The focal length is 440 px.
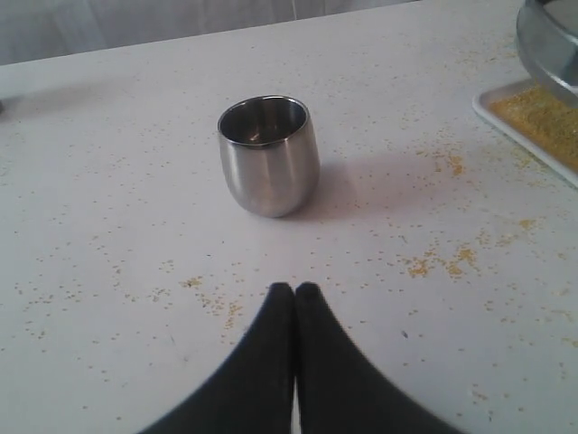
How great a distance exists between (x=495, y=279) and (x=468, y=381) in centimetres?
7.4

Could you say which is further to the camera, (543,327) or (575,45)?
(575,45)

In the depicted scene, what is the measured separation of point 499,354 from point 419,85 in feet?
1.03

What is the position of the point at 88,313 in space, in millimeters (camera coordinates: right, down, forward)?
(-136, 79, 305)

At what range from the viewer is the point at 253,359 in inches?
3.14

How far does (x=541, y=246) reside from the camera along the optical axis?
0.30m

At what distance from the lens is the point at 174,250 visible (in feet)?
1.11

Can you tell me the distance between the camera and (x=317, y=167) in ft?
1.14

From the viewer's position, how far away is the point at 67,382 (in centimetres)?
26.9

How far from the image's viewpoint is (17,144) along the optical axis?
0.49 metres

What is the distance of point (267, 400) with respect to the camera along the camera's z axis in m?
0.07

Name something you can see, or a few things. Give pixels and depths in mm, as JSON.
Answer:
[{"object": "steel cup", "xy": [268, 156], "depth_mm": 305}]

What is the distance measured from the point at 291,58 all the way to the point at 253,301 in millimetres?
375

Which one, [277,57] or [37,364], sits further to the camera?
[277,57]

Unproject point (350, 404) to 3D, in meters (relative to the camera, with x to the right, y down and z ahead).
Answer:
(0.009, 0.030, 0.066)

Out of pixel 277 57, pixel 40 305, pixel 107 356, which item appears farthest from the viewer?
pixel 277 57

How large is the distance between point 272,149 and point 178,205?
118mm

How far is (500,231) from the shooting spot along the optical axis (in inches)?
12.45
